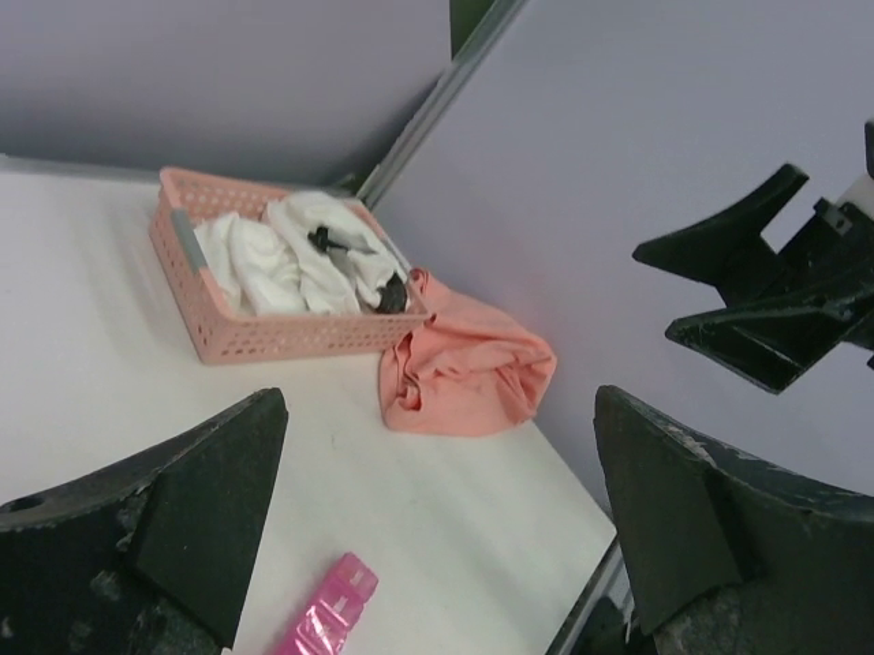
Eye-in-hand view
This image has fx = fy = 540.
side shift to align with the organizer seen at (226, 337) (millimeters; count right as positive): -203
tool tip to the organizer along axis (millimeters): 233
